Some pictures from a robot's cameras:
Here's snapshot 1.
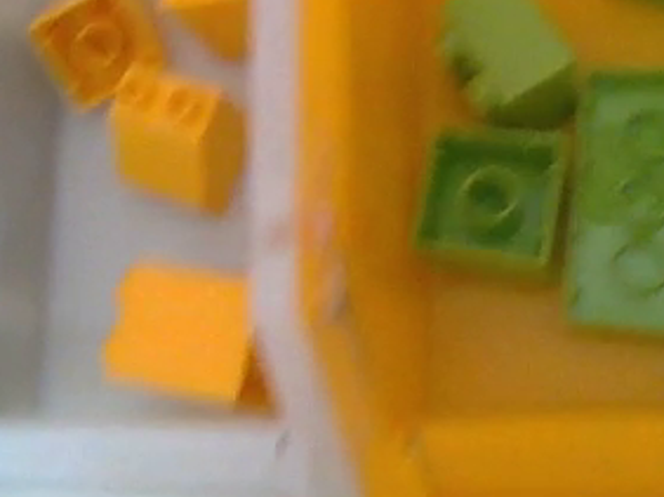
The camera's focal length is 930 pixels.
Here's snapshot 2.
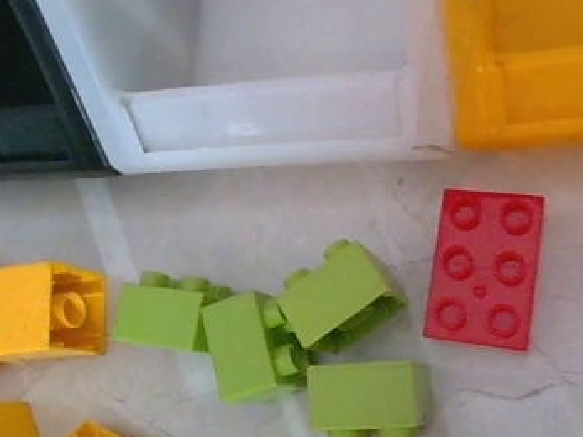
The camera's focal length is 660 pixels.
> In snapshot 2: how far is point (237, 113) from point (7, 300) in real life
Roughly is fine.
108 millimetres
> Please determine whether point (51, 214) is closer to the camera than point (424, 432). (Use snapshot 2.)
no
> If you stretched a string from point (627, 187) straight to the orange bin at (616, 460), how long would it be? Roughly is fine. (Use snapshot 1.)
69 millimetres
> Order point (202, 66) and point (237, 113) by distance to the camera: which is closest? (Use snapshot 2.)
point (237, 113)
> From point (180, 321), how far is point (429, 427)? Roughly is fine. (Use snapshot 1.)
72 millimetres
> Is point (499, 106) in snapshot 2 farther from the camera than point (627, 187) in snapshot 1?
no
